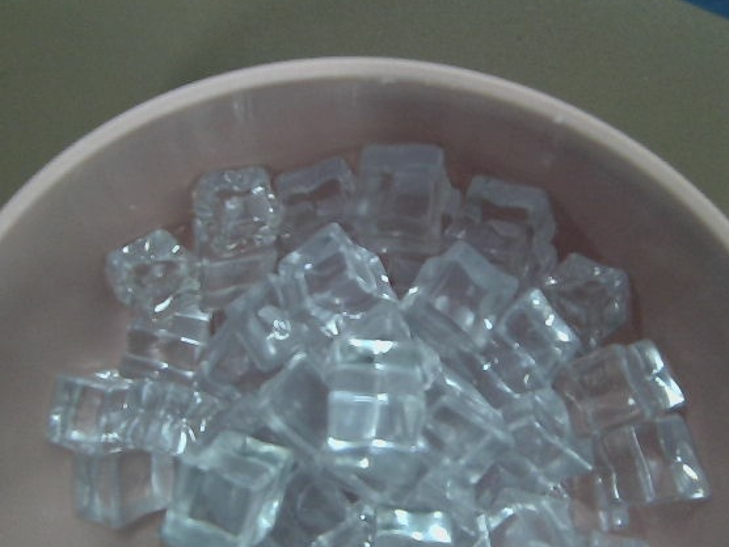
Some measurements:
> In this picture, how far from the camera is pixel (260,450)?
151 millimeters
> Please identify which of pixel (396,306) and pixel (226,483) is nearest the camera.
pixel (226,483)
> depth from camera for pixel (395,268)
165 millimeters
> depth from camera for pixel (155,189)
152 millimeters
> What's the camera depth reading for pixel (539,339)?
162 millimeters
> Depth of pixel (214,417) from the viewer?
171 millimeters
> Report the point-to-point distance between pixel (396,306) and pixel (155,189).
69 millimeters
